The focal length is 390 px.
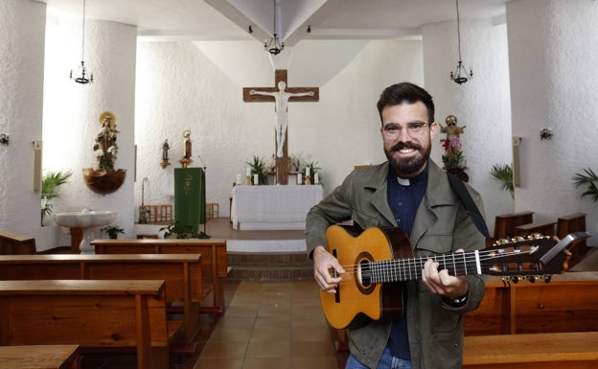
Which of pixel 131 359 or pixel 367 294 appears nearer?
pixel 367 294

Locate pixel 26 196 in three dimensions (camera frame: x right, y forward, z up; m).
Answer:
(-4.49, 6.37, -0.19)

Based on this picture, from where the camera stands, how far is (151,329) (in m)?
2.12

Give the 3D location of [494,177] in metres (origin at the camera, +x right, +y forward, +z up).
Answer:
(3.99, 7.88, 0.14)

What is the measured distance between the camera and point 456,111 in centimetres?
783

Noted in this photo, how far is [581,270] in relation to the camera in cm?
314

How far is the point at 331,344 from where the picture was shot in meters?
3.15

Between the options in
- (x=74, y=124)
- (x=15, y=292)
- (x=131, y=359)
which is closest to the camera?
(x=15, y=292)

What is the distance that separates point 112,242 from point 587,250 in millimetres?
6604

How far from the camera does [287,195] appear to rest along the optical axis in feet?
24.8

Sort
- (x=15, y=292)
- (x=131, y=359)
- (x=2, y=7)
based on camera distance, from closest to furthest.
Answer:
(x=15, y=292), (x=131, y=359), (x=2, y=7)

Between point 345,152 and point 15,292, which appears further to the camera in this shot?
point 345,152

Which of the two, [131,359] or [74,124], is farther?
[74,124]

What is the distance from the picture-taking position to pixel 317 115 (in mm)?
11164

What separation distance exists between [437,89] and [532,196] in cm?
278

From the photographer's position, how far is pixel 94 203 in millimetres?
7594

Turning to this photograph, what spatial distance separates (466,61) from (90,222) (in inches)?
305

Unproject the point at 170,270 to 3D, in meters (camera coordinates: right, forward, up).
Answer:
(-1.07, 3.21, -0.72)

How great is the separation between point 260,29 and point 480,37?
450cm

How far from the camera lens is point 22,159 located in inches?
247

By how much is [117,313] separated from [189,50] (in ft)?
31.7

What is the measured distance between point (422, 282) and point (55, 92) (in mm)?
8464

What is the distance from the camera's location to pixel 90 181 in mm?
7391
